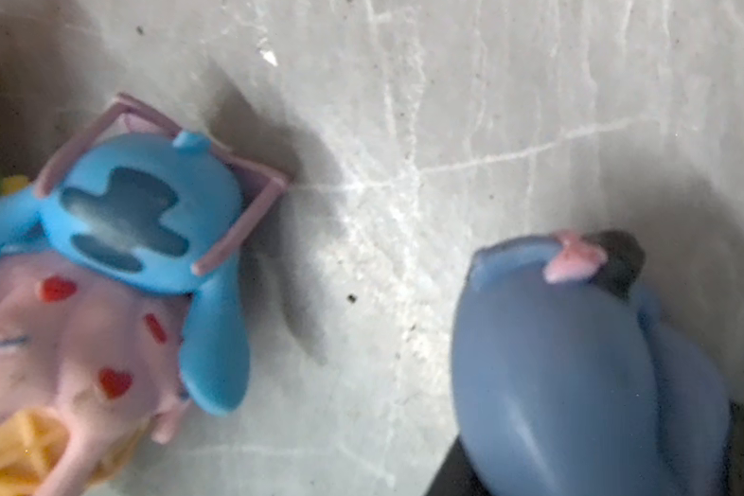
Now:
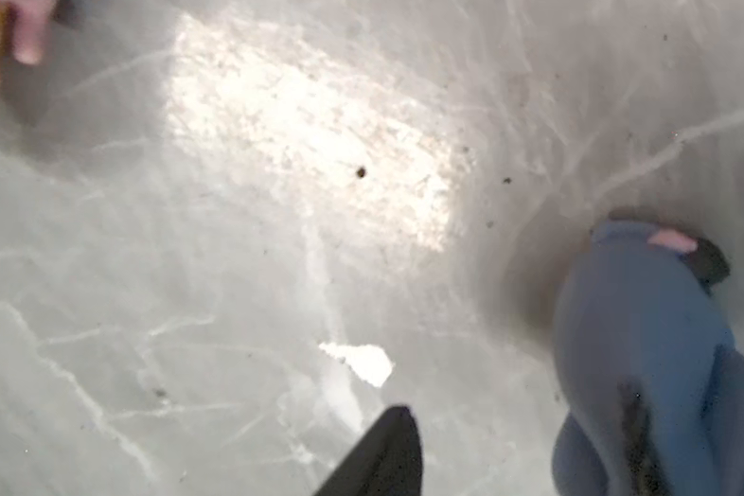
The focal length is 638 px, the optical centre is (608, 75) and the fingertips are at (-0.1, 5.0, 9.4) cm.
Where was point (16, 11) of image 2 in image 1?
[163, 415]
